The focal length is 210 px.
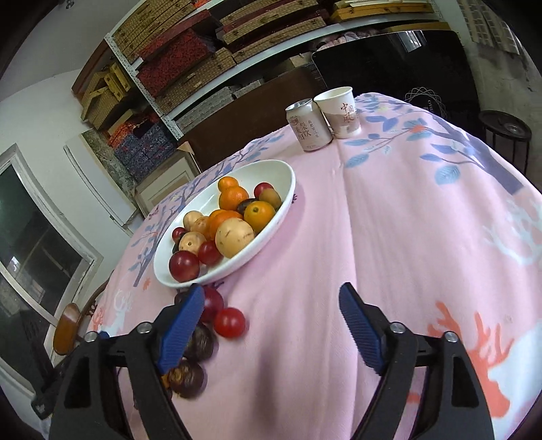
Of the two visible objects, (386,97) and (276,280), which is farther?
(386,97)

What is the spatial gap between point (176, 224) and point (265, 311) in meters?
0.27

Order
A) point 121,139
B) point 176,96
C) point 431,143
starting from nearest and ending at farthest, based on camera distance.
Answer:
point 431,143 → point 176,96 → point 121,139

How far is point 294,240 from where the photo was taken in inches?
8.99

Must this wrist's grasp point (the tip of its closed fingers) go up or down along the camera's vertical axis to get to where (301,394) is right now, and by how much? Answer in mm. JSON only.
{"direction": "down", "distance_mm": 78}

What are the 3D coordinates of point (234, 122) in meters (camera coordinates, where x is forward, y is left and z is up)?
(1.041, 0.211, 0.608)

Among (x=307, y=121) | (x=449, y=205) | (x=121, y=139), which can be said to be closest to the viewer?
(x=449, y=205)

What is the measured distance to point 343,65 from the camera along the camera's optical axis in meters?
0.71

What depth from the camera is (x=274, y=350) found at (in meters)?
0.15

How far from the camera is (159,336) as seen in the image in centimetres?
6.5

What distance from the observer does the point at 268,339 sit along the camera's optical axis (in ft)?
0.52

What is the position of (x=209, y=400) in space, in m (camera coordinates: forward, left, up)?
(0.135, 0.056, -0.153)

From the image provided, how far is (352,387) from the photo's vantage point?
0.326 ft

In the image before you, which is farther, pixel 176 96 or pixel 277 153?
pixel 176 96

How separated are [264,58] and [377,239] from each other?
3.690 feet

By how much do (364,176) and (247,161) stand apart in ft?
1.07

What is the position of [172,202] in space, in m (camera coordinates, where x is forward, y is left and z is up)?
(0.580, 0.302, 0.085)

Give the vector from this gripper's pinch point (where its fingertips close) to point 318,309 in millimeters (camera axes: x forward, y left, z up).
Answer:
(27, -36, -27)

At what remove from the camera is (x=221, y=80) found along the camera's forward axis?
2.956 ft

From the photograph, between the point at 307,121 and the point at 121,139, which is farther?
the point at 121,139

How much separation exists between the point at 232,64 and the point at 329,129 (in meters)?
0.90

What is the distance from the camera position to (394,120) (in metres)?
0.28

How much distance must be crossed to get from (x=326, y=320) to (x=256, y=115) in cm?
111.6

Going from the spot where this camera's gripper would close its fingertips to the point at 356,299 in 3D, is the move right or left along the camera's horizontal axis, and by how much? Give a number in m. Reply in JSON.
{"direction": "right", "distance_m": 0.039}

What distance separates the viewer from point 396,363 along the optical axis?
5.0 cm

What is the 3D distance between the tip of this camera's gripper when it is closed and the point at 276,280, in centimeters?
7.4

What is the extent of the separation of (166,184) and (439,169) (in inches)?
56.58
